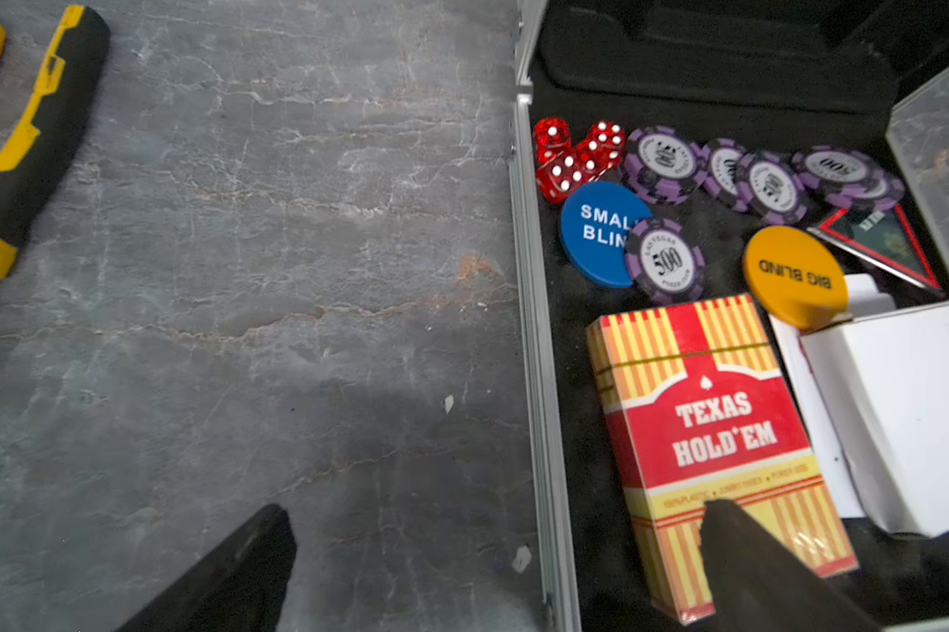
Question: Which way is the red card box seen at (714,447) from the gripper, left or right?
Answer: right

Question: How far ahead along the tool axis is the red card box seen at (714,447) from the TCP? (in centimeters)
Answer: about 4 centimeters

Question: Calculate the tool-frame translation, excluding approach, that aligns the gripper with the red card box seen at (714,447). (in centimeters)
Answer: right 8 centimeters, then down 2 centimeters

